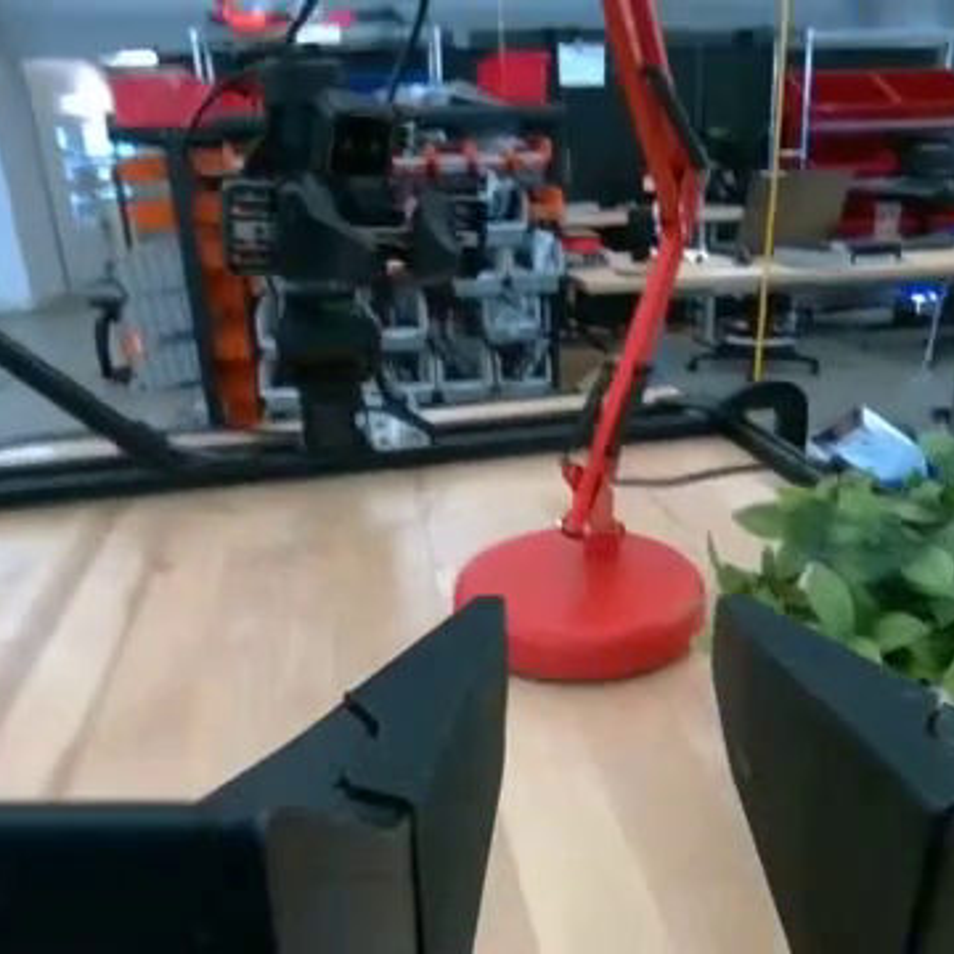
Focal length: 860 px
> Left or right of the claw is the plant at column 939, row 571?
Right, that's it.
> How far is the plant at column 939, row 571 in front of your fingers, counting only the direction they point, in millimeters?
Around 147 mm forward.
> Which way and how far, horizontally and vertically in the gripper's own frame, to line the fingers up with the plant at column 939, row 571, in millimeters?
Go 120 mm right and 66 mm down.
